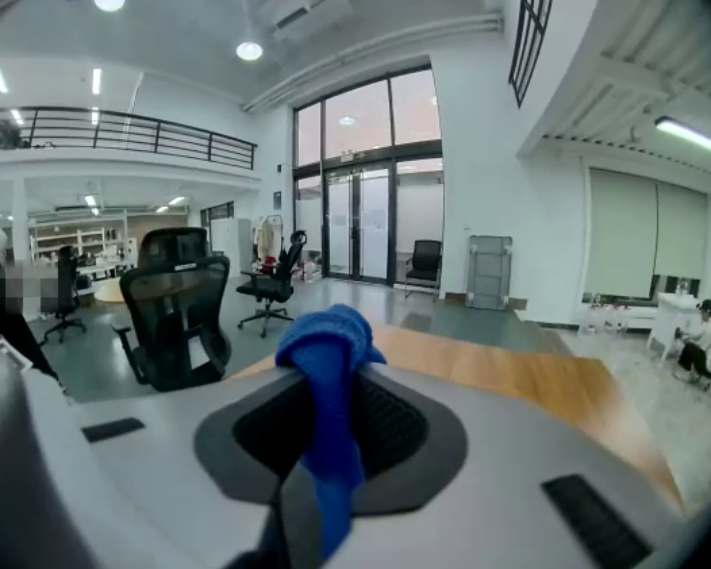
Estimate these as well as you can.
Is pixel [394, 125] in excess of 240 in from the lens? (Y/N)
N

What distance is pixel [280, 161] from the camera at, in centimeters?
roughly 435.8 cm

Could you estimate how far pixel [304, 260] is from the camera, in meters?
roughly 4.953 m

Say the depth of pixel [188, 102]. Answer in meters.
roughly 2.708 m

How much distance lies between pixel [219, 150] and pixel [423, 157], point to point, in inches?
roughly 189.6 in

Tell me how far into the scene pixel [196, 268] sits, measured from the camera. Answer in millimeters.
roughly 733 mm

